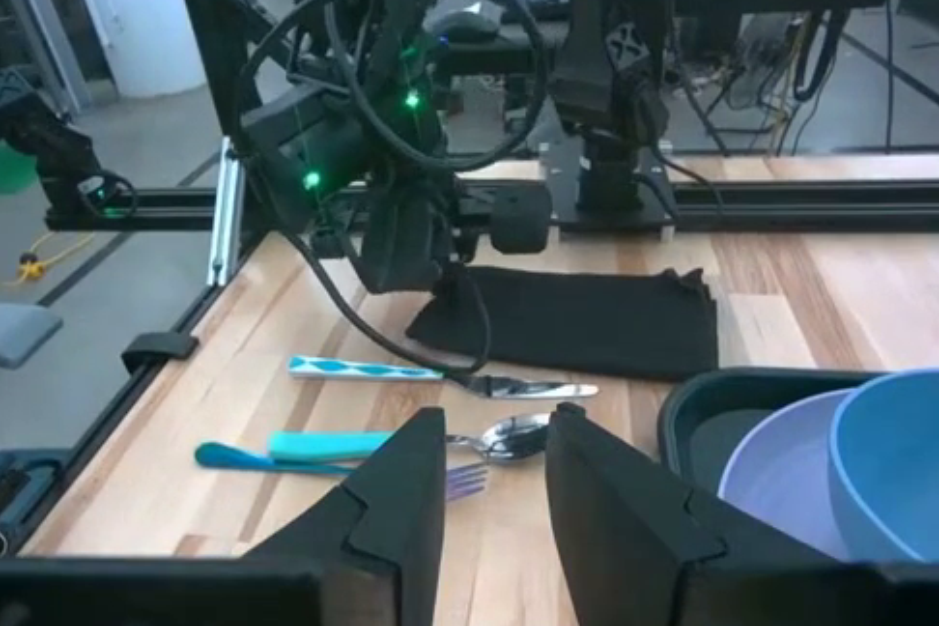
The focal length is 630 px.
<question>To get to the knife @ (327, 368), what vertical direction in the photo does the lavender plate @ (773, 482) need to move in?</question>
<answer>up</answer>
<question>In the picture, is the fork @ (221, 455) further left or further right than the lavender plate @ (773, 482)?</question>
<answer>left</answer>
<question>Which way do we move the knife @ (327, 368) to line it up with the gripper, right or left in the photo?</question>
<answer>right</answer>
<question>Judging by the photo, is the tray @ (731, 397) left of the gripper fingertips or right of them?</question>
<answer>right</answer>
<question>Does pushing the gripper 210 millimetres ahead make its fingertips overshoot the tray @ (731, 397)? Write 1 for yes and 0 for no.</question>
<answer>0</answer>
